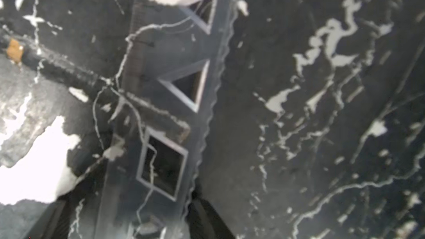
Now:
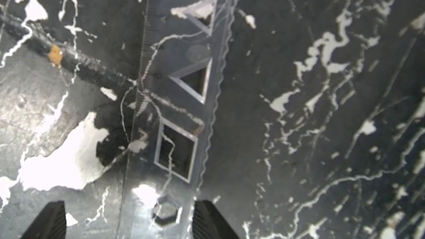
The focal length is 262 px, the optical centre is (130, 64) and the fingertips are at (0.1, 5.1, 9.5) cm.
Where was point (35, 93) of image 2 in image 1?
out of view
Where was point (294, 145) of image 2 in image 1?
[293, 150]
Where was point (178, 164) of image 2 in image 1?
[161, 173]
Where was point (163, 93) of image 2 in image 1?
[143, 94]
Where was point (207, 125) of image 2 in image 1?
[198, 134]
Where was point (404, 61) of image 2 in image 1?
[421, 51]
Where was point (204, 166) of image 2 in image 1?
[194, 182]
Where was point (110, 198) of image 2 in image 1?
[85, 212]
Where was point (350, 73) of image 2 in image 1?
[358, 66]
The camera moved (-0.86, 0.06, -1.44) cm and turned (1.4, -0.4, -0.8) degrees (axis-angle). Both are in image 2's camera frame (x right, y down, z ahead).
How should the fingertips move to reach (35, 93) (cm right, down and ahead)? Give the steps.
Match in image 1: out of view, so can't triangulate
Depth ≈ 10.3 cm
Right of the camera = (x - centre x) · depth / focal length = (35 - 130) · 10.3 / 262 = -3.7 cm
Down from the camera = (y - centre y) · depth / focal length = (93 - 64) · 10.3 / 262 = 1.1 cm
From the fingertips = (right, down, depth) - fingertips = (-3.7, 1.1, 10.3) - (0.1, 5.1, 9.5) = (-3.8, -4.0, 0.8) cm
Would the fingertips close on that exact spot? no
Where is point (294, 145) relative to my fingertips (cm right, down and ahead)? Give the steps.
Match in image 1: (293, 150)
Lens distortion: small
With the camera's turn undone = (293, 150) rotated by (-1.4, 0.4, 0.8) degrees = (296, 160)
Shift in y = 160 - 145 = 15 px
Pixels from centre = 160 - 64 = 96 px
Depth = (focal length · move down - pixels from centre · move ahead) / shift = (262 · 0.06 - 96 · (-1.44)) / 15 = (15.72 - (-138.24)) / 15 = 153.96 / 15 = 10.3 cm
Right of the camera ≈ 6.5 cm
Down from the camera ≈ 3.0 cm
From the fingertips = (right, down, depth) - fingertips = (6.5, 3.0, 10.3) - (0.1, 5.1, 9.5) = (6.4, -2.1, 0.8) cm
Would the fingertips close on that exact spot? no
